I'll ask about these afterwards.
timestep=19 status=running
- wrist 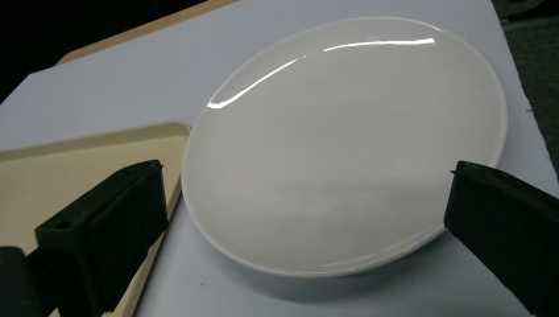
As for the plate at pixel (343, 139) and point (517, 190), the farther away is the plate at pixel (343, 139).
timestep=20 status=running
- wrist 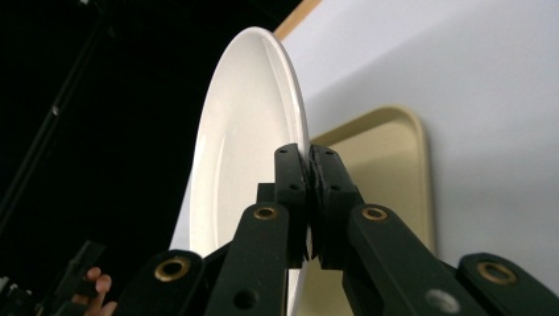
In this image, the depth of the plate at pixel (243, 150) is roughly 22.3 centimeters.
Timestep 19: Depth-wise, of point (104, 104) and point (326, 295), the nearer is point (326, 295).
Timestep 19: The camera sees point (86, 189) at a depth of 27.2 centimeters.
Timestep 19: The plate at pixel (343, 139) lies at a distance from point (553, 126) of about 96.5 centimeters.
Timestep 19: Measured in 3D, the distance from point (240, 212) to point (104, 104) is 30.4 centimeters.
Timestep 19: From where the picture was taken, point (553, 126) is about 80.5 centimeters away.
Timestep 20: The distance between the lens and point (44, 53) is 112.7 centimeters.
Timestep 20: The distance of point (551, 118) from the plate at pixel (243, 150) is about 17.9 centimeters.
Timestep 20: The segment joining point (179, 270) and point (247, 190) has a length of 15.3 centimeters.
